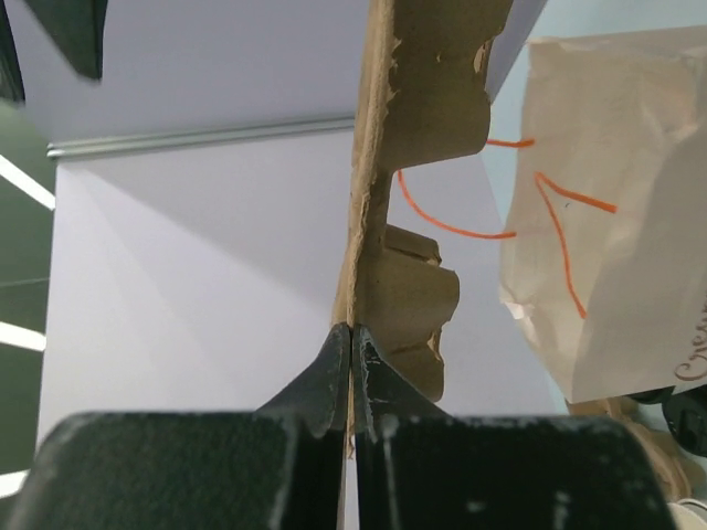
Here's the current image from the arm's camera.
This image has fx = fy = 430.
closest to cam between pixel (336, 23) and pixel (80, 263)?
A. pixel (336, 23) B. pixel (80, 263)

A.

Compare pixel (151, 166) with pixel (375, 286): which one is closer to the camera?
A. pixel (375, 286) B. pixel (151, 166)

A.

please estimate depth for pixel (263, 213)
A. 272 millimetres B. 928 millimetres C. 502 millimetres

B.

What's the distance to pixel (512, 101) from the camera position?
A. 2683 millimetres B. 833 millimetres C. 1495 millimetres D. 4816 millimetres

B.

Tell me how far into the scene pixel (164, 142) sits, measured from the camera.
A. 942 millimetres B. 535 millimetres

A.

